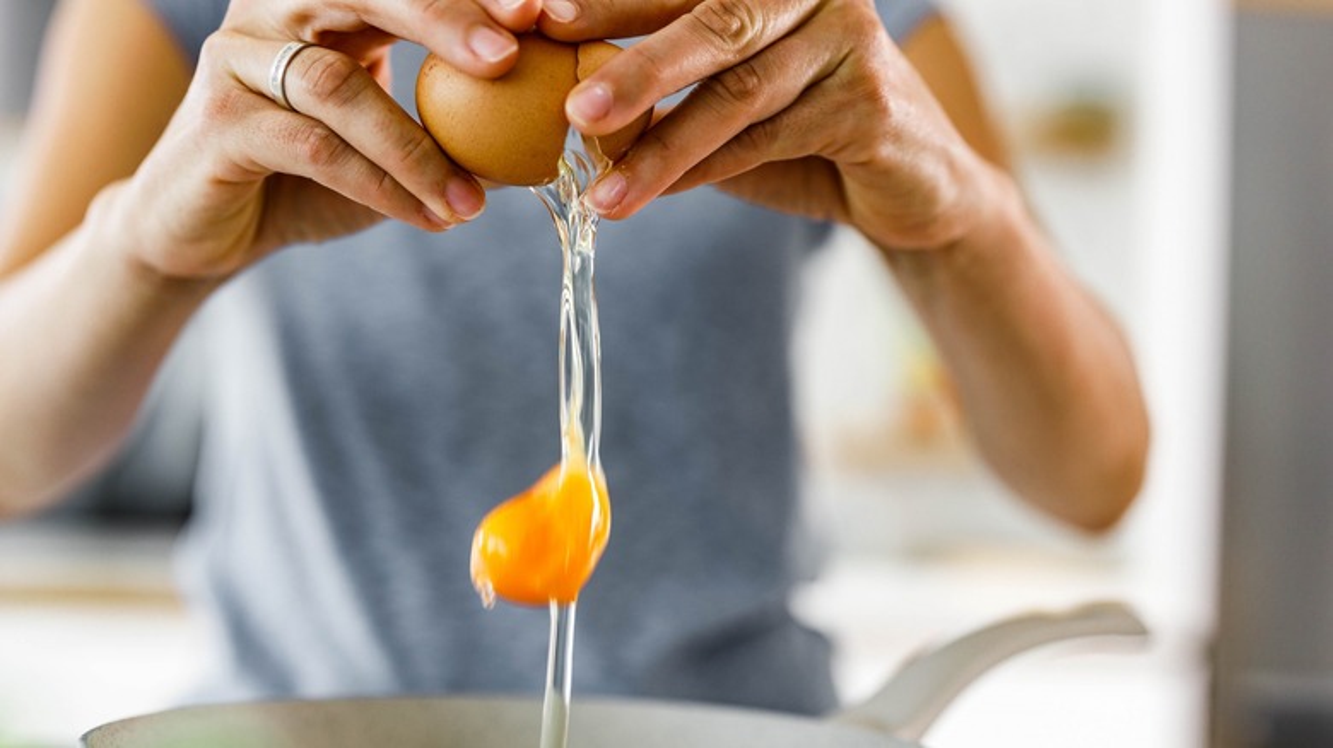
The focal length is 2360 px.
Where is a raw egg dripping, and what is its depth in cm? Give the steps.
Position in the image: (544, 538)
Endpoints: (484, 600), (604, 477)
Size in the image = √((604 - 484)² + (600 - 477)²) = 172 px
True size ≈ 4.4 cm
Depth = focal length · true size / size in the image = 2360 · 4.4 / 172 = 60.4 cm
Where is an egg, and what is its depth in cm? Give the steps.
Position in the image: (515, 111)
Endpoints: (421, 120), (650, 111)
Size in the image = √((650 - 421)² + (120 - 111)²) = 229 px
True size ≈ 5.5 cm
Depth = focal length · true size / size in the image = 2360 · 5.5 / 229 = 56.7 cm
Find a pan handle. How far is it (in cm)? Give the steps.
Position in the image: (973, 661)
Endpoints: (833, 719), (1120, 603)
Size in the image = √((1120 - 833)² + (719 - 603)²) = 310 px
True size ≈ 8.2 cm
Depth = focal length · true size / size in the image = 2360 · 8.2 / 310 = 62.4 cm
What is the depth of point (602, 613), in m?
0.878
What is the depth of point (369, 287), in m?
0.900
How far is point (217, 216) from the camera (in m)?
0.624
